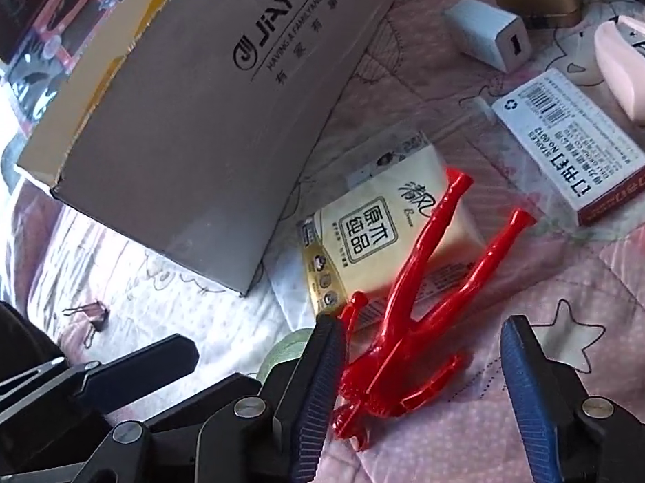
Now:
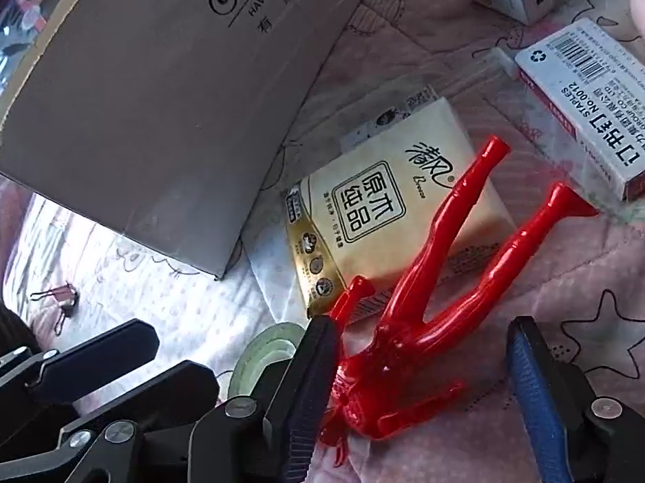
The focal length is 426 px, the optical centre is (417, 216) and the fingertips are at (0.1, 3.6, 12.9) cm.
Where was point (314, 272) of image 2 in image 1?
[323, 286]
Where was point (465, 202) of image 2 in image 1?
[440, 225]
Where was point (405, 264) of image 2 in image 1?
[396, 279]
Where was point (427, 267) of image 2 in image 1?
[413, 281]
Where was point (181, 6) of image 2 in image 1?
[210, 62]
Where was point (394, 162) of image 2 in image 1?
[389, 198]
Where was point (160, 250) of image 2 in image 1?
[192, 269]
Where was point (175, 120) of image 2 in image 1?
[207, 160]
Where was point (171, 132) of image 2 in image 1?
[203, 170]
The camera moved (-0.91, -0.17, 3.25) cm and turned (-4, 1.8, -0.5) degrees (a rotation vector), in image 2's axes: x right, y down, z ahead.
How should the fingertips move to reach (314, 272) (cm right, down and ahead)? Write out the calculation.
In image 1: (323, 286)
Lens distortion: too large to triangulate
Depth: about 13.8 cm
Right of the camera = (x - centre x) * depth / focal length = (314 - 417) * 13.8 / 426 = -3.3 cm
Down from the camera = (y - centre y) * depth / focal length = (272 - 216) * 13.8 / 426 = 1.8 cm
Offset = (right, down, depth) - fingertips = (-3.3, 1.8, 13.8) - (0.1, 3.6, 12.9) = (-3.4, -1.8, 0.9) cm
Would the fingertips close on that exact spot? maybe
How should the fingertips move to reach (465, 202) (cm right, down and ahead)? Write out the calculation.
In image 1: (440, 225)
Lens distortion: small
Corrected for the turn = (440, 225) rotated by (4, -1.8, 0.5) degrees = (427, 195)
Parallax in x = 427 - 465 = -38 px
Pixels from centre = 427 - 417 = 10 px
Depth = (focal length * move right - pixels from centre * move ahead) / parallax = (426 * (-0.91) - 10 * 3.25) / (-38) = (-387.66 - 32.5) / (-38) = -420.16 / (-38) = 11.1 cm
Right of the camera = (x - centre x) * depth / focal length = (465 - 417) * 11.1 / 426 = 1.3 cm
Down from the camera = (y - centre y) * depth / focal length = (202 - 216) * 11.1 / 426 = -0.4 cm
Offset = (right, down, depth) - fingertips = (1.3, -0.4, 11.1) - (0.1, 3.6, 12.9) = (1.2, -4.0, -1.8) cm
Would the fingertips close on that exact spot? no
